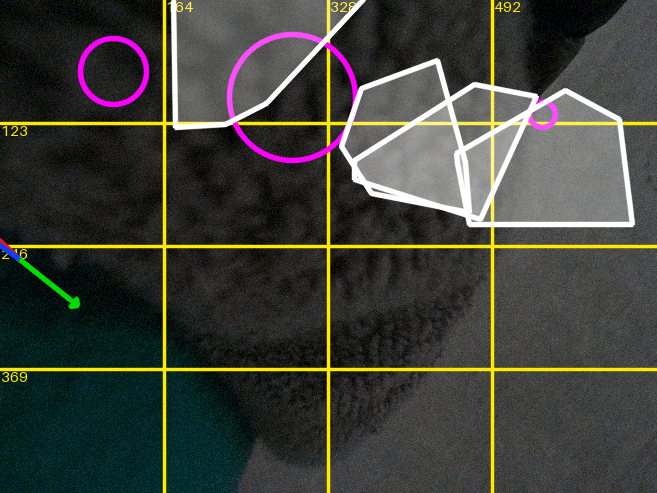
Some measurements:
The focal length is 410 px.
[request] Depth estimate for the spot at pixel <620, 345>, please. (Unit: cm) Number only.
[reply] 55.1
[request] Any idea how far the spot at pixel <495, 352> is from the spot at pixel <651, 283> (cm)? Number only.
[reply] 24.2
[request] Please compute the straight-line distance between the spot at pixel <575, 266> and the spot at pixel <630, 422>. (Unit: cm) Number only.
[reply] 23.6
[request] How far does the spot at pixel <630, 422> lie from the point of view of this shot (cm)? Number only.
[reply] 55.7
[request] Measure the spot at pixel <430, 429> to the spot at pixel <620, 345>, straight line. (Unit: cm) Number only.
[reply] 28.8
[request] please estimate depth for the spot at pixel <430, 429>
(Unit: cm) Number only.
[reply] 52.8
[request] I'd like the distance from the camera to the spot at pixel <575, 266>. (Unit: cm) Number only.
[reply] 53.9
